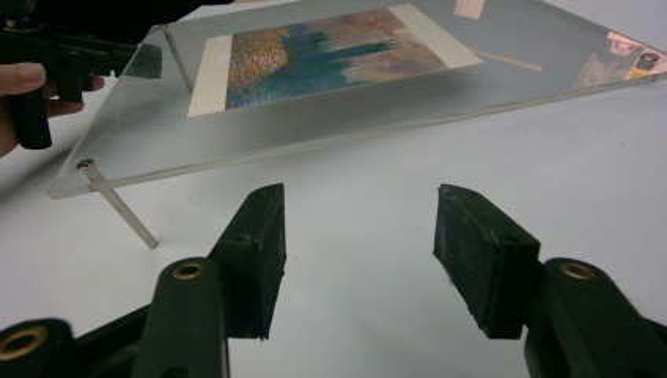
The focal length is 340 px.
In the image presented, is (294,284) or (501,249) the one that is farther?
(294,284)

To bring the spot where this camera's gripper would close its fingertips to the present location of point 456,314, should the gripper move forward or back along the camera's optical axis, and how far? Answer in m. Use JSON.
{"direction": "forward", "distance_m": 0.027}

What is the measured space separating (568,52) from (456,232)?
21.0 cm

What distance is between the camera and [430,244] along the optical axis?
16.5 cm

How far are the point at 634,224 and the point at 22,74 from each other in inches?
15.37

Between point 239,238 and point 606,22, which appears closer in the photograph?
point 239,238

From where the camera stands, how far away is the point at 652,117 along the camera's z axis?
18.1cm

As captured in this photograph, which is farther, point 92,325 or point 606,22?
point 606,22

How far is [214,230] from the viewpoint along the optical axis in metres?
0.212

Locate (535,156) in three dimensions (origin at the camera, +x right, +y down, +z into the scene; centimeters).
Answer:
(11.0, -1.7, 18.4)

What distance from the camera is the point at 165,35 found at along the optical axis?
12.77 inches

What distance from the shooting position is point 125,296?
0.194m

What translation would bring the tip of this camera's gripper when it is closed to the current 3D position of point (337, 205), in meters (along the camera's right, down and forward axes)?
(-0.006, 0.003, 0.087)

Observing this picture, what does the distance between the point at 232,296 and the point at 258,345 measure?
0.095 meters

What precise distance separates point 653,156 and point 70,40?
42.4cm

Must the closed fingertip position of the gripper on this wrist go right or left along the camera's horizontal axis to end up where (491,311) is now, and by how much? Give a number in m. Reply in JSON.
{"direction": "right", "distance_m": 0.025}

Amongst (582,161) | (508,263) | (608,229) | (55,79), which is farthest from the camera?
(55,79)

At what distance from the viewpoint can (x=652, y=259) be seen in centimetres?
13.4

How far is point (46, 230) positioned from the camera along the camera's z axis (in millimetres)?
263

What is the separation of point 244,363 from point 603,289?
0.138 meters

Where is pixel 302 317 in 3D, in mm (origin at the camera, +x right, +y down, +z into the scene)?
(-14, 59, 157)

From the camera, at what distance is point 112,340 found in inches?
2.48

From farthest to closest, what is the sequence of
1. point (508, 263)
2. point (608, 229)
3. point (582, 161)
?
point (582, 161), point (608, 229), point (508, 263)

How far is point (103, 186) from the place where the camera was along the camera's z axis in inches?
6.40

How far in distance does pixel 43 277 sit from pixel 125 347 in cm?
22.3

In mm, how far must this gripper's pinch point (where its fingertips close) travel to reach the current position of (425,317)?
64

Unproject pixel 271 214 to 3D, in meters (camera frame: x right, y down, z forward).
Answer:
(-0.015, 0.006, 0.082)
